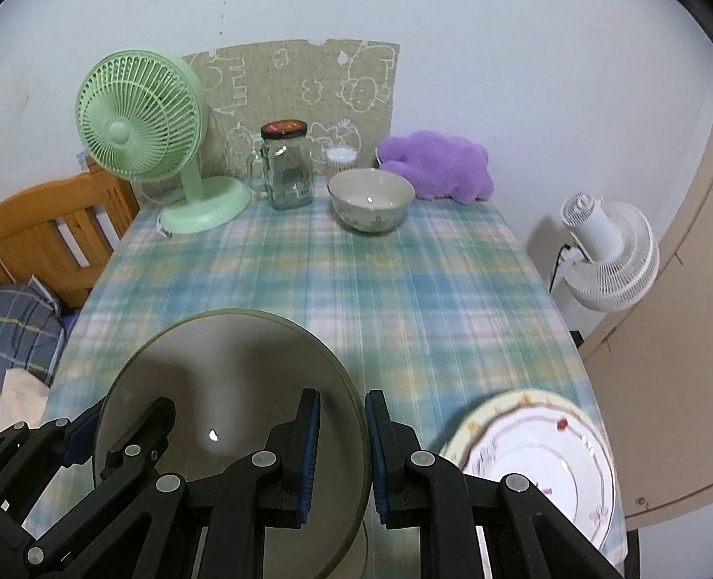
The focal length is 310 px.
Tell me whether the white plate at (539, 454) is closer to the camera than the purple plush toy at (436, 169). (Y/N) Y
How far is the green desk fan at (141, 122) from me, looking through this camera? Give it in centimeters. Roughly 27.0 centimeters
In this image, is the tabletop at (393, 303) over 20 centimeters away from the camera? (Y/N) Y
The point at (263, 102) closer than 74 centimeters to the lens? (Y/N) Y
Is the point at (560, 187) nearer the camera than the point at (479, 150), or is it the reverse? The point at (479, 150)
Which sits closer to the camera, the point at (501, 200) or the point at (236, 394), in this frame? The point at (236, 394)
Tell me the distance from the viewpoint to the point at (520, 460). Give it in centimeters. Roughly 22.3 centimeters
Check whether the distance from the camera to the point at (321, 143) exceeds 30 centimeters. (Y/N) Y
